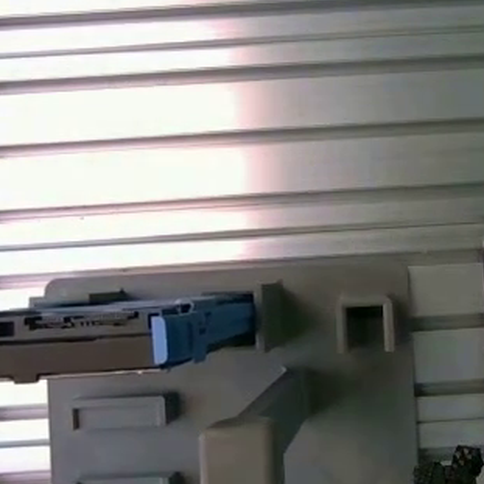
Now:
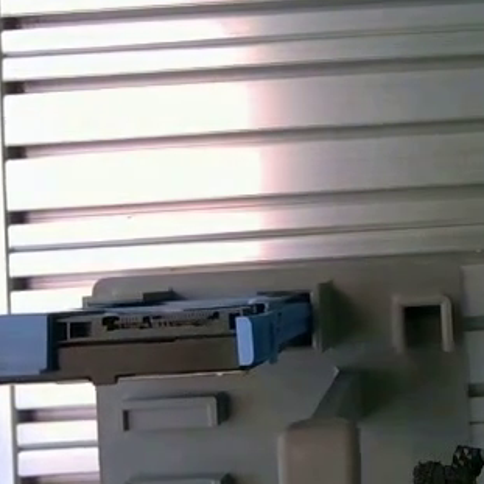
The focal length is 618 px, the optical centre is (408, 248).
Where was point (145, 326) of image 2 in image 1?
[67, 325]
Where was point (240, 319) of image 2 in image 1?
[156, 319]
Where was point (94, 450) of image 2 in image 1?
[45, 449]
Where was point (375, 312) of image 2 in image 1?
[322, 312]
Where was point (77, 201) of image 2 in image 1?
[30, 203]
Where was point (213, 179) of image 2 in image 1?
[165, 181]
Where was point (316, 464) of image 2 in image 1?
[236, 461]
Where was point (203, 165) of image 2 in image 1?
[155, 167]
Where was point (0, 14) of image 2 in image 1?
out of view
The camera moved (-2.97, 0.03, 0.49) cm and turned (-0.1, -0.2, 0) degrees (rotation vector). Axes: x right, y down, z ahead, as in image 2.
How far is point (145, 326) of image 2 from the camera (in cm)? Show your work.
In image 1: (67, 325)
Lens distortion: small
Corrected for the turn = (67, 325) rotated by (0.1, 0.2, 0) degrees = (70, 324)
Disparity in x = 70 - 145 = -75 px
Pixels from centre = 70 - 408 = -338 px
Depth = (focal length · move right - pixels from centre · move ahead) / disparity = (618 · (-2.97) - (-338) · 0.49) / (-75) = (-1835.46 - (-165.62)) / (-75) = -1669.84 / (-75) = 22.3 cm
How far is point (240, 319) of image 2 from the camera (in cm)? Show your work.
In image 1: (156, 319)
Lens distortion: small
Corrected for the turn = (156, 319) rotated by (0.1, 0.2, 0) degrees = (159, 318)
Disparity in x = 159 - 240 = -81 px
Pixels from centre = 159 - 408 = -249 px
Depth = (focal length · move right - pixels from centre · move ahead) / disparity = (618 · (-2.97) - (-249) · 0.49) / (-81) = (-1835.46 - (-122.01)) / (-81) = -1713.45 / (-81) = 21.2 cm
